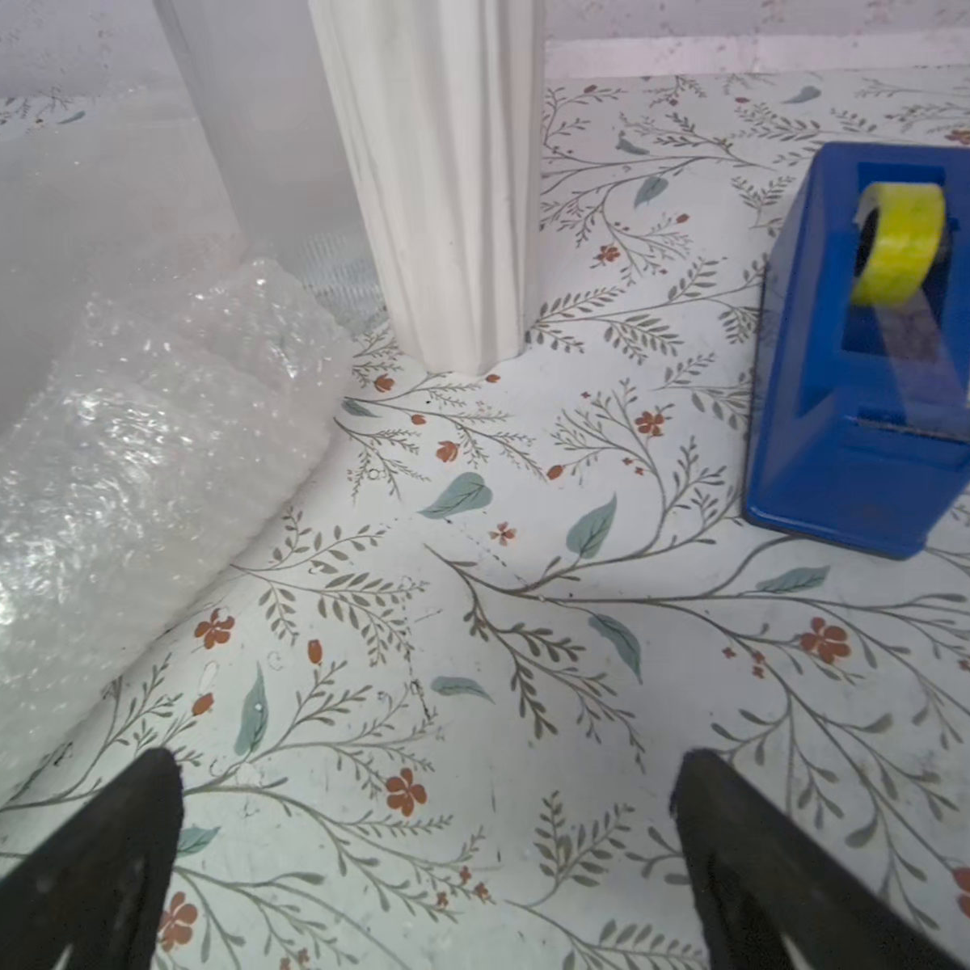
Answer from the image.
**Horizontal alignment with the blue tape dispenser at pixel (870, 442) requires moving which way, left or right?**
Right

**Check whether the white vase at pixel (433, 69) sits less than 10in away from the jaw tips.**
Yes

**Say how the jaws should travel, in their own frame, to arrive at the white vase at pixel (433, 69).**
0.1cm to the left; 11.9cm up; 14.4cm forward

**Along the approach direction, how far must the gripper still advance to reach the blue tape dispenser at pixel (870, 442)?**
Roughly 9.9cm

